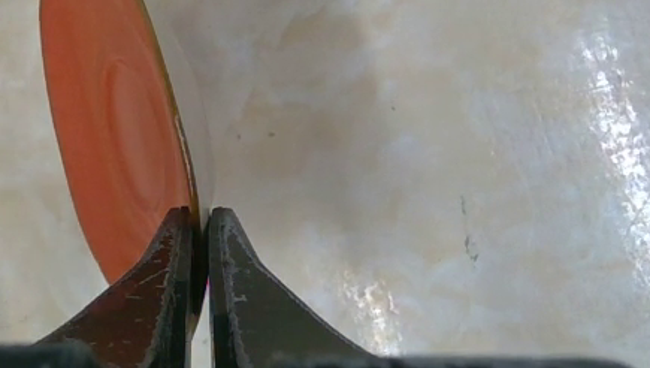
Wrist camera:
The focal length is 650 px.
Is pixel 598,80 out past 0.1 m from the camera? Yes.
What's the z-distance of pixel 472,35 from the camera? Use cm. Roughly 22.6 cm from the viewpoint.
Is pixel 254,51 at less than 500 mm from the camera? Yes.
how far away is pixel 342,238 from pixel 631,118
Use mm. That's roughly 101 mm.
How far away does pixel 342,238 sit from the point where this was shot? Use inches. 9.5 in, roughly.
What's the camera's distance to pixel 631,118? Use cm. Roughly 22.0 cm from the viewpoint.
